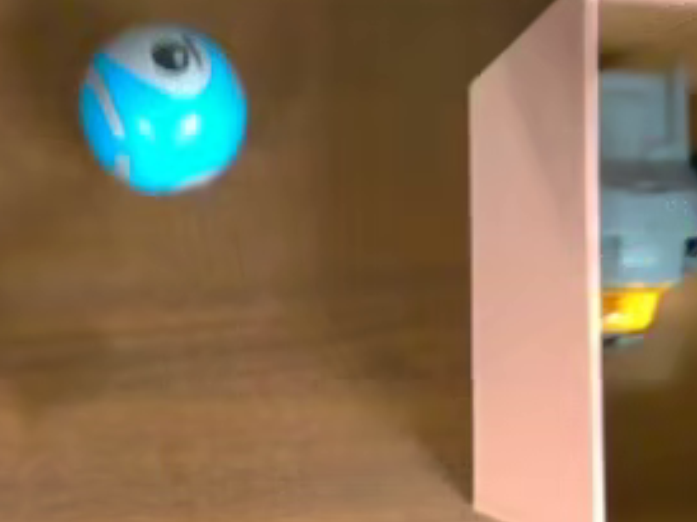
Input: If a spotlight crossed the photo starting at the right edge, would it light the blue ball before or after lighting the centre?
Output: after
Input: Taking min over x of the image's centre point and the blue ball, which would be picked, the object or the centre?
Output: the object
